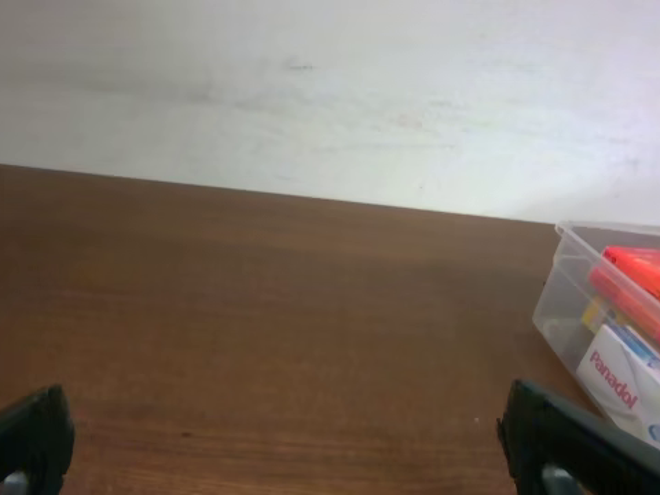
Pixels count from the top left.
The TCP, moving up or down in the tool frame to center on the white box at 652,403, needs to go 15 cm down.
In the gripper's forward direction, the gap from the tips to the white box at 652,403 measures 15 cm.
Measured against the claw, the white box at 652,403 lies right.
